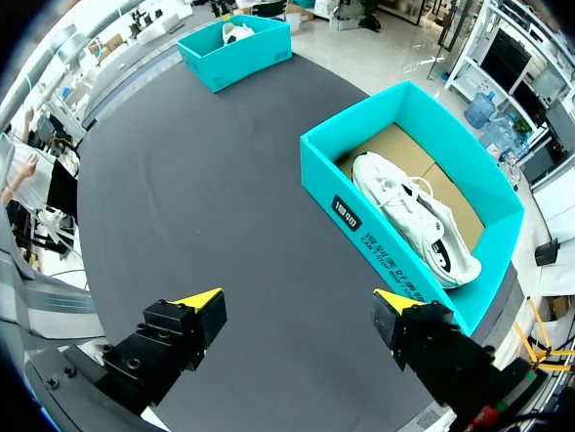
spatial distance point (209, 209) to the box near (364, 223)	29 centimeters
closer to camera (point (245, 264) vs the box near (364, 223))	the box near (364, 223)
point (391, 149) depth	40 centimeters
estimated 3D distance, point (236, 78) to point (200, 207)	42 centimeters
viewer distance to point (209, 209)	39 centimeters
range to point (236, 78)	52 centimeters
